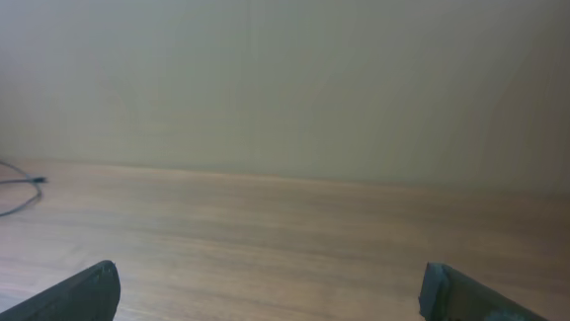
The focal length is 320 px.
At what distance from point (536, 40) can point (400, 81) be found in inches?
7.92

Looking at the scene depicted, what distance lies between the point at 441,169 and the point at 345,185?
0.588 feet

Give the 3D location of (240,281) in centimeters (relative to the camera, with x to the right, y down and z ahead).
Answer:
(-5.6, 15.2, 39.9)

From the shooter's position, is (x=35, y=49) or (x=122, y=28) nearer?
(x=122, y=28)

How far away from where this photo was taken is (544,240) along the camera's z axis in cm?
46.2

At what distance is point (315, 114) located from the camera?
61.7 centimetres

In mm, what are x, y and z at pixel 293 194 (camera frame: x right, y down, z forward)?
(16, 63, 605)

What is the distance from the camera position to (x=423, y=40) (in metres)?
0.533

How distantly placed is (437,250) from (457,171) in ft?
0.711

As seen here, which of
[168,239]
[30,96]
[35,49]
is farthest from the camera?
[30,96]

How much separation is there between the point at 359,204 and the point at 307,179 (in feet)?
0.442

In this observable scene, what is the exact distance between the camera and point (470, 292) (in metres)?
0.075

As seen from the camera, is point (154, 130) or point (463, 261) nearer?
point (463, 261)

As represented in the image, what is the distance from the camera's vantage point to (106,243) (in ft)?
1.559

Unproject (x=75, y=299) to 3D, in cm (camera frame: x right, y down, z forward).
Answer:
(-4.8, 3.2, 7.2)

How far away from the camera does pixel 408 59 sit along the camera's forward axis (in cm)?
54.8

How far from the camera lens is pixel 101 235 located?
49.4cm

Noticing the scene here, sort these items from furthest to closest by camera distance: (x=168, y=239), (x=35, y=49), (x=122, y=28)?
(x=35, y=49), (x=122, y=28), (x=168, y=239)

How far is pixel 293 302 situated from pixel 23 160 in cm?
83.0

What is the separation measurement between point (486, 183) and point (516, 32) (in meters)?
0.260

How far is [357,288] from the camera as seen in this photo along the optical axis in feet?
1.266

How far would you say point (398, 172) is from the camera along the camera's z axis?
2.056 ft

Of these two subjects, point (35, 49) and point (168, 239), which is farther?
point (35, 49)
